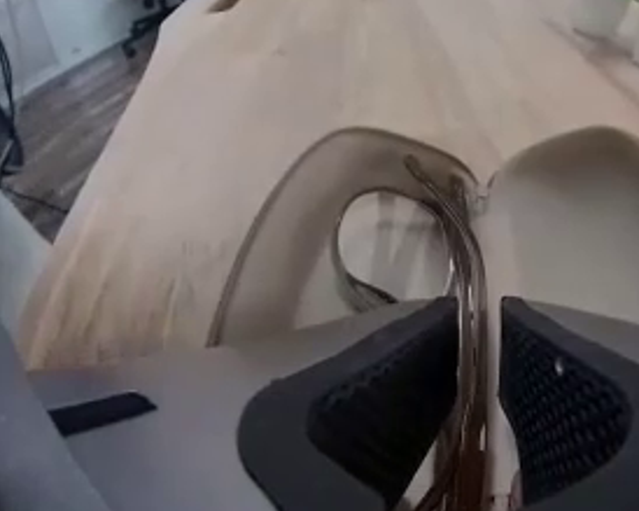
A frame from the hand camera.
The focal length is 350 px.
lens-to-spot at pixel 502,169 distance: 17 centimeters
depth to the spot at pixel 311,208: 18 centimeters
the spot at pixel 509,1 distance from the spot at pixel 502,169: 34 centimeters
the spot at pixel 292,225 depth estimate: 17 centimeters
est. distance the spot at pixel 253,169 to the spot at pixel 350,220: 6 centimeters
